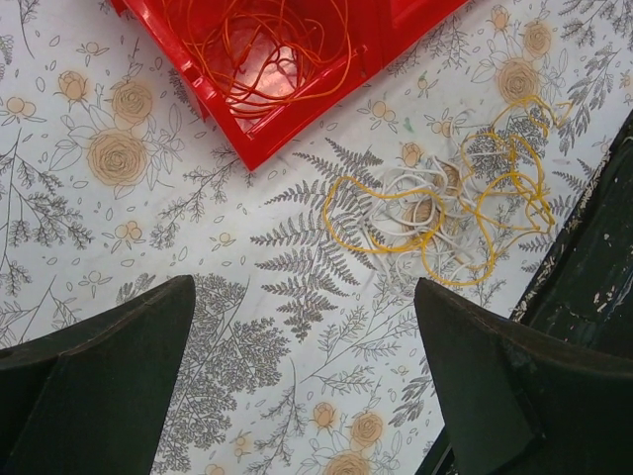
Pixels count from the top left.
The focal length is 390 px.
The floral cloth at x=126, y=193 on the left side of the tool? Yes
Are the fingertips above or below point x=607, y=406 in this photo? In the photo, the fingertips are above point x=607, y=406.
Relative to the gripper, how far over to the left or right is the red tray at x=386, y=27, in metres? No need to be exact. It comes to 0.05 metres right.
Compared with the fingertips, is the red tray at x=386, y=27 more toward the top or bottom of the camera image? The red tray at x=386, y=27 is closer to the top edge than the fingertips.
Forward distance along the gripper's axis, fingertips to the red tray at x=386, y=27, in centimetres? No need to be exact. 18 centimetres ahead.
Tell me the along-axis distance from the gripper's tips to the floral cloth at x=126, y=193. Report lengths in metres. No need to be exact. Roughly 0.12 metres ahead of the tips.
